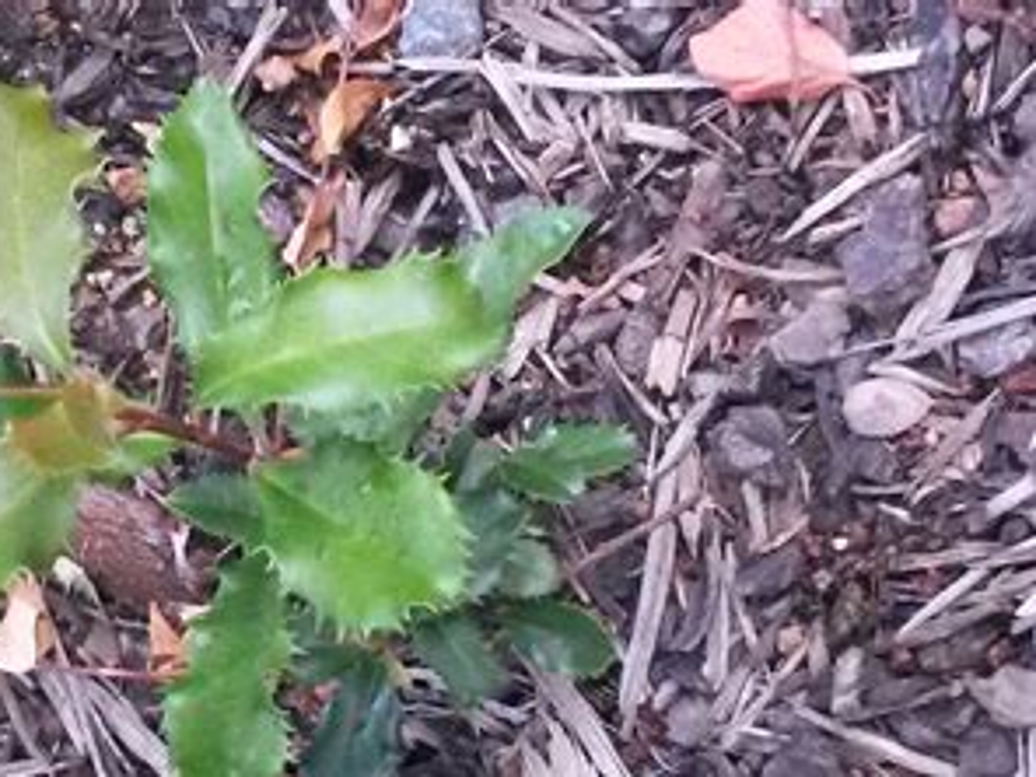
Is the plant stem at (187, 432) out past 20 inches from the camera? Yes or no? No.
how much further back is the orange dried leaf at (22, 628) compared to the young holly seedling at (285, 509) 3.5 inches.
How far does the spot at pixel (733, 383) lie from the point of view of this shot? 18.7 inches.
distance camera the spot at pixel (614, 92) 19.2 inches.
